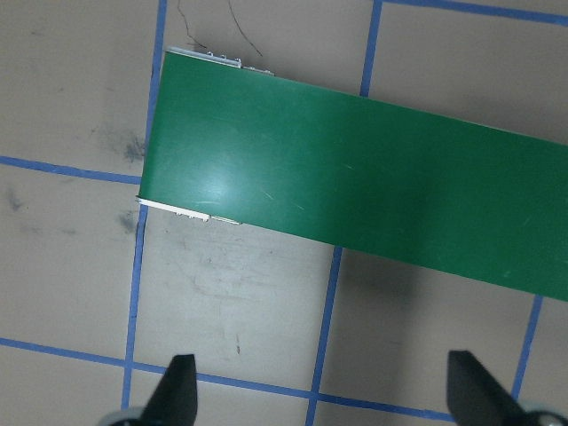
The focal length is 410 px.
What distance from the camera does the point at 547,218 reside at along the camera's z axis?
0.41 meters

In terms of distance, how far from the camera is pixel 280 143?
41.5 cm

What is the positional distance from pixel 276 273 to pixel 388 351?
169mm

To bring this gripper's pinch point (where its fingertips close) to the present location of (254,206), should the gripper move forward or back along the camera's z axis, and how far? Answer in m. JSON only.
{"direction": "forward", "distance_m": 0.263}

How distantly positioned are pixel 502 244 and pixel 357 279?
16.4cm

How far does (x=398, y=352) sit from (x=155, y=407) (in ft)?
1.47

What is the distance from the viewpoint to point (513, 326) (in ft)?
1.62

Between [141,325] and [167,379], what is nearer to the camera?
[167,379]

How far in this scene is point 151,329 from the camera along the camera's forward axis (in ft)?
1.72

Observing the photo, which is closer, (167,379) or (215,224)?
(167,379)

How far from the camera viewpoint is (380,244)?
0.42 m

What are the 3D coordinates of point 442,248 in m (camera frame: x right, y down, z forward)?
(0.157, 0.036, 0.416)

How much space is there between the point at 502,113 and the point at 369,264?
0.23 metres

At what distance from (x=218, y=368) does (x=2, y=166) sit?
0.37 m

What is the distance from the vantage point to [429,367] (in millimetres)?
506

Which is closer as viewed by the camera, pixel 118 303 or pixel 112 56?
pixel 112 56

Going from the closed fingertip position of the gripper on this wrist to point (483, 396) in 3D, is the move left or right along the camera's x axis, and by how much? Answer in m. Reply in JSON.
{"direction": "right", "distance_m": 0.045}

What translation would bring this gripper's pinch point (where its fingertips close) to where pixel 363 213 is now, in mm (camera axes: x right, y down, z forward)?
(65, -57, 257)

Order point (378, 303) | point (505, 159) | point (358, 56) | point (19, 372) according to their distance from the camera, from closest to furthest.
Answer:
point (505, 159) < point (358, 56) < point (378, 303) < point (19, 372)

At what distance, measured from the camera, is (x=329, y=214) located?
42.0 centimetres

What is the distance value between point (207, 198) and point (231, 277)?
4.97 inches

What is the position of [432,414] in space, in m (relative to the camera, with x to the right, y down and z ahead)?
(0.182, 0.253, 0.514)

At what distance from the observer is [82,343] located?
1.746 ft

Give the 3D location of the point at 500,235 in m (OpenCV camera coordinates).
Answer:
(0.214, 0.024, 0.412)

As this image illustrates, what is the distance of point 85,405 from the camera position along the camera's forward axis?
543 mm

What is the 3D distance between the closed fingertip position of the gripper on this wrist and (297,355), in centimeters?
37.4

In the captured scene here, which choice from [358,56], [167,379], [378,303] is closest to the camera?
[167,379]
